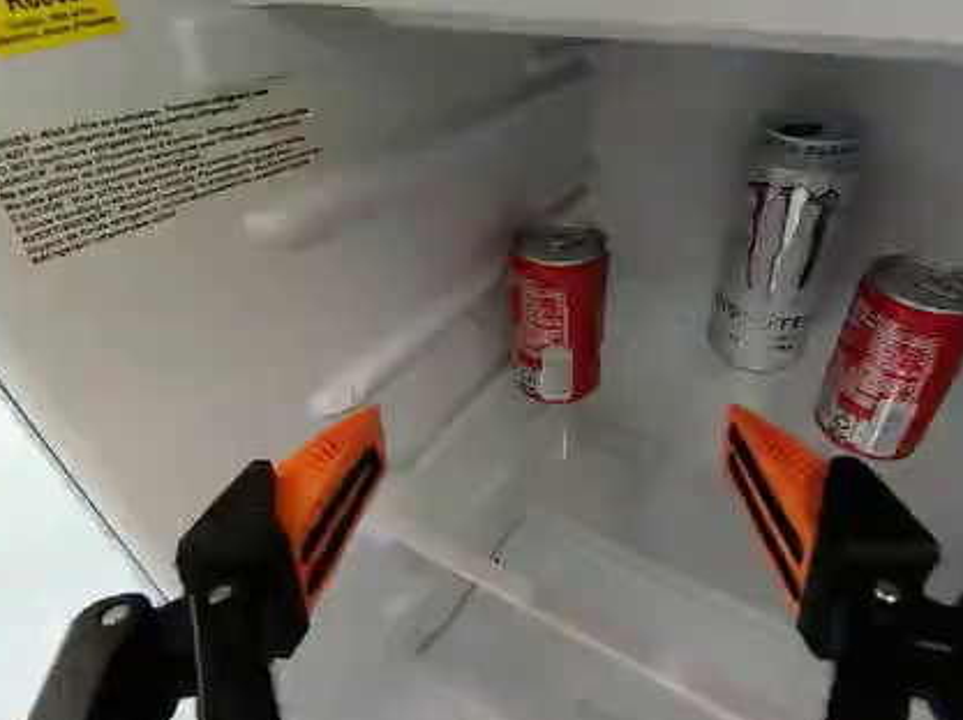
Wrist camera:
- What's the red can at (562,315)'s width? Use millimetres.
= 53
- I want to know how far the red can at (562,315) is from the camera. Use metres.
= 0.305
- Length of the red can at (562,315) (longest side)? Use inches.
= 4.2
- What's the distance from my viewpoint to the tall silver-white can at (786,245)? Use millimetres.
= 310
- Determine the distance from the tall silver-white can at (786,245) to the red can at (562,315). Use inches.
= 5.2
